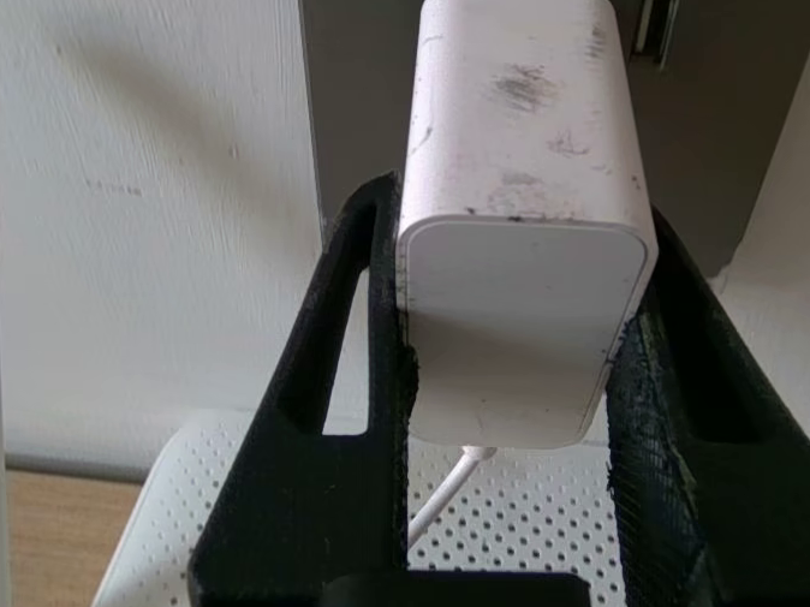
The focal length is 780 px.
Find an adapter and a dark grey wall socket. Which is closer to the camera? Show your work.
Adapter: at (525, 155), depth ≈ 9.2 cm
Dark grey wall socket: at (742, 35), depth ≈ 12.1 cm
Depths: 9.2 < 12.1
Answer: adapter
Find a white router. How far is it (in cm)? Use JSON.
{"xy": [501, 528], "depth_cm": 19.5}
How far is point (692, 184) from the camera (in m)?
0.139
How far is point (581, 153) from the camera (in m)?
0.093
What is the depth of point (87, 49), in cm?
14.6
